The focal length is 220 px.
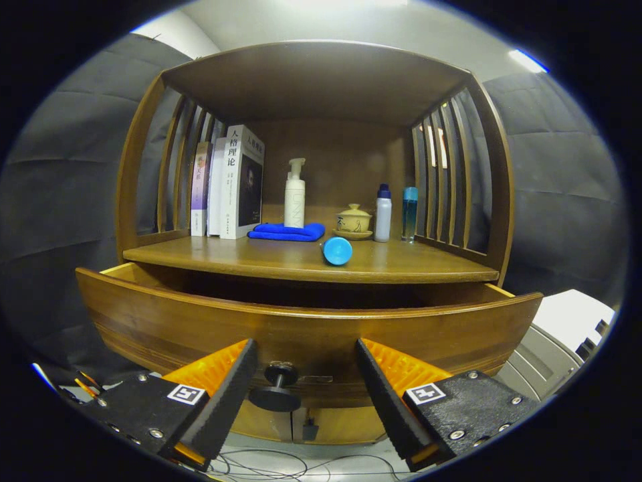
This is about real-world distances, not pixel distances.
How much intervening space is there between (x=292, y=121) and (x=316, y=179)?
0.212 meters

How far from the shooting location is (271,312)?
0.130 meters

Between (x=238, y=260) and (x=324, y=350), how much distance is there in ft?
0.538

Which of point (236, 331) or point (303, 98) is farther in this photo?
point (303, 98)

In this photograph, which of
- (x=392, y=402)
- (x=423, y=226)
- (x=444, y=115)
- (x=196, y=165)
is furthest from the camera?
(x=423, y=226)

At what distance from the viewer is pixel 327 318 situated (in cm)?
13.1

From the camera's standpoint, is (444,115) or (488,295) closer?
(488,295)

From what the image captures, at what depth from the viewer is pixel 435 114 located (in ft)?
1.138

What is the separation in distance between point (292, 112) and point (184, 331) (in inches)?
22.91

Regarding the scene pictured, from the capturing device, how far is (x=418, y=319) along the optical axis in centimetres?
13.2

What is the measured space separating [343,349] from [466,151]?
37.1 centimetres

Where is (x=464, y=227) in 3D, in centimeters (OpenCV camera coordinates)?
(23.6, -2.7, 30.4)

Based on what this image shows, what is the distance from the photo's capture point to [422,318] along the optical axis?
0.433 feet

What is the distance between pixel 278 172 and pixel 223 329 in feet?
1.667

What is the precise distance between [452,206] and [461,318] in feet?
0.931

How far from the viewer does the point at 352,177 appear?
0.552m

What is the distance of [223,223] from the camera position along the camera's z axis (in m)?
0.394

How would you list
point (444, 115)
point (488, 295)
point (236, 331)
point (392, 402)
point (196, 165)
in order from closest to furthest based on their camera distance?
point (392, 402), point (236, 331), point (488, 295), point (444, 115), point (196, 165)

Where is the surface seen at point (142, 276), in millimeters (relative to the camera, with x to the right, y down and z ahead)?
(-269, 59, 247)

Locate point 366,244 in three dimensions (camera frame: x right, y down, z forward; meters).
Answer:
(0.089, 0.006, 0.426)

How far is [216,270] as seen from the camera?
0.228 metres

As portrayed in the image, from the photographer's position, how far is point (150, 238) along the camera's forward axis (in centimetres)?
29.4
